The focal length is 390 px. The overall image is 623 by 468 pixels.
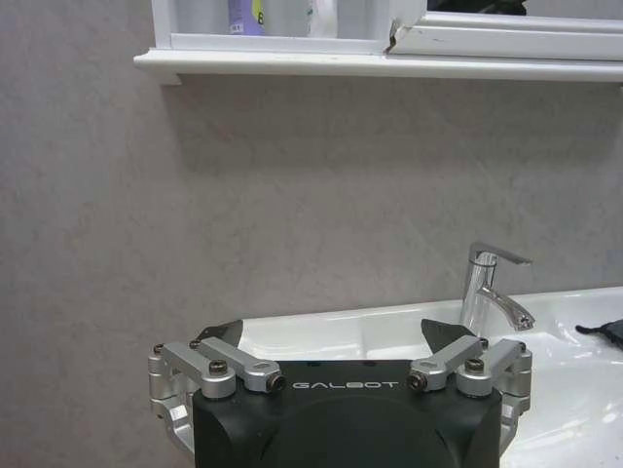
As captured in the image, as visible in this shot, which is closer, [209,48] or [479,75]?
[209,48]

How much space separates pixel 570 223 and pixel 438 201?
0.275 meters

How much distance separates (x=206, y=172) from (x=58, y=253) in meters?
0.250

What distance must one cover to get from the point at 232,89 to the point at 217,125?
5.5 cm

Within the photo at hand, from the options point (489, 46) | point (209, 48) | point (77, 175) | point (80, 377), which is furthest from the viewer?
point (80, 377)

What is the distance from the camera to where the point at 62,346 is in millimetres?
598

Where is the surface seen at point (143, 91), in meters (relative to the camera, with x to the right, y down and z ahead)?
(-0.236, -0.206, 0.532)

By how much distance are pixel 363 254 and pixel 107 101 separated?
445mm

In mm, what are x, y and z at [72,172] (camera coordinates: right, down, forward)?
(-342, -95, 541)

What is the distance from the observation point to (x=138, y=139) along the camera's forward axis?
1.789 feet

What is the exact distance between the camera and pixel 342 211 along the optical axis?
0.623 m

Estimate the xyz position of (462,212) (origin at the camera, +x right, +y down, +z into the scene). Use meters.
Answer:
(0.259, -0.046, 0.662)

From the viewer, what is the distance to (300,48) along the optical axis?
0.460 m

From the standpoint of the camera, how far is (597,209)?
71.0cm

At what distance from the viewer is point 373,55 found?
18.61 inches

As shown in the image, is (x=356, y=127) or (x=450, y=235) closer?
(x=356, y=127)

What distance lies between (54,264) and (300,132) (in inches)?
16.44

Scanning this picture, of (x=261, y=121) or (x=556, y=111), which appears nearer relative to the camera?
(x=261, y=121)

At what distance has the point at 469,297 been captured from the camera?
24.13 inches

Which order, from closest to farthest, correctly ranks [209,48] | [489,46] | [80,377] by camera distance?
[209,48] < [489,46] < [80,377]

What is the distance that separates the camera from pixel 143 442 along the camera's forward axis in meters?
0.662

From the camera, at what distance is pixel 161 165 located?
0.559 m

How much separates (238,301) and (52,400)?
1.114 feet
